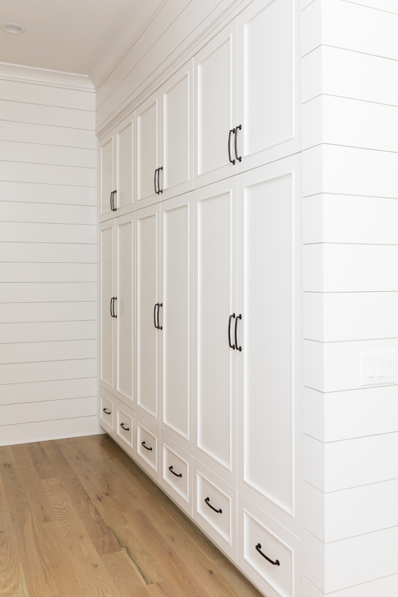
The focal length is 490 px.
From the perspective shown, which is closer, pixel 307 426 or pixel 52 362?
pixel 307 426

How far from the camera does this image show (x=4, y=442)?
142 inches

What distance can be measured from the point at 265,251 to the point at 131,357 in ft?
5.36

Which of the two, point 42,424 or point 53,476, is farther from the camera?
point 42,424

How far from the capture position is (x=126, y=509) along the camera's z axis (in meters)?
2.59

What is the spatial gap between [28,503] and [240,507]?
139 centimetres

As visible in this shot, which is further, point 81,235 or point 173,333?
point 81,235

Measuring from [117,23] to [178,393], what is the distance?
7.20 ft

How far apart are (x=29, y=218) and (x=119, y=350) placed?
123 cm

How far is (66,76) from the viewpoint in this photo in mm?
3648

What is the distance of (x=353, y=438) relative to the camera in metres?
1.43

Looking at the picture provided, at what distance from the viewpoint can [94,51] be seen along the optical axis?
129 inches

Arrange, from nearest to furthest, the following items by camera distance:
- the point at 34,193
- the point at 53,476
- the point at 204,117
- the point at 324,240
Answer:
the point at 324,240, the point at 204,117, the point at 53,476, the point at 34,193

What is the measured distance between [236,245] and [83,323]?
226cm

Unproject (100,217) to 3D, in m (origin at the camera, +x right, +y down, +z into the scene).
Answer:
(-0.76, -0.62, 3.78)

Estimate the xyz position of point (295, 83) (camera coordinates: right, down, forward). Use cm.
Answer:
(30, -66, 151)

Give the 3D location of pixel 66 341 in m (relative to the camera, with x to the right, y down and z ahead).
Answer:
(-1.03, 0.33, 3.78)

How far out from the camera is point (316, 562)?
4.72 ft

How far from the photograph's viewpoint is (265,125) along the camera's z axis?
1.68 m

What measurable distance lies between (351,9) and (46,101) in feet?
9.31

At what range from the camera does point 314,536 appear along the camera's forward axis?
1444 millimetres

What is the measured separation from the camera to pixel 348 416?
56.2 inches

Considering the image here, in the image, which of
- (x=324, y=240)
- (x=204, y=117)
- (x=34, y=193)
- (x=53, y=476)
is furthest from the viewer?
(x=34, y=193)
